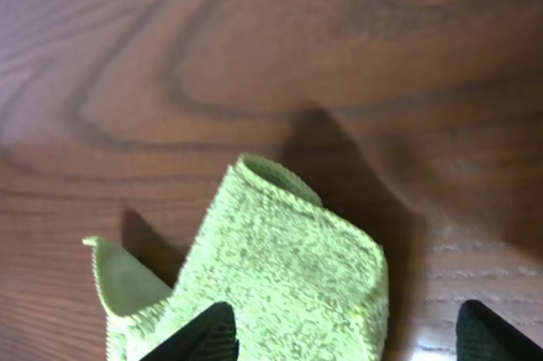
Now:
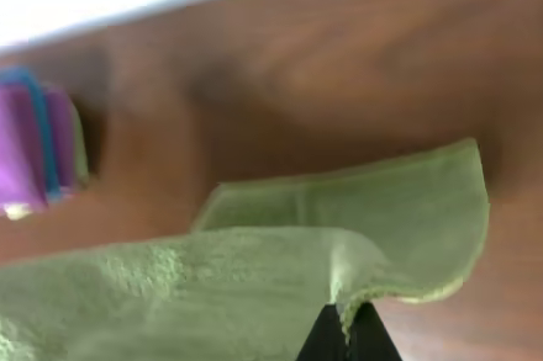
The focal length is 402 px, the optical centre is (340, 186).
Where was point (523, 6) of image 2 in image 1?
out of view
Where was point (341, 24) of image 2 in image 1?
out of view
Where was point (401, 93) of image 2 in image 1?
[422, 59]
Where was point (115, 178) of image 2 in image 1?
[9, 258]
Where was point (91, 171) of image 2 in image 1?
out of view
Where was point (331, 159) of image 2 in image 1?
hidden
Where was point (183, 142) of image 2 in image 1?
[69, 201]
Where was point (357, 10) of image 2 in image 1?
out of view
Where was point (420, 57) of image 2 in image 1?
out of view
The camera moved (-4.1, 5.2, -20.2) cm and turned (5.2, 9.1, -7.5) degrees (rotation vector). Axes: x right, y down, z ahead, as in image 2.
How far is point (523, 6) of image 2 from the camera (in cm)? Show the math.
In image 1: out of view, so can't triangulate
Depth ≈ 30.5 cm
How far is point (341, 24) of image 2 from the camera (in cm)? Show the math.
In image 1: out of view, so can't triangulate
Depth ≈ 36.1 cm
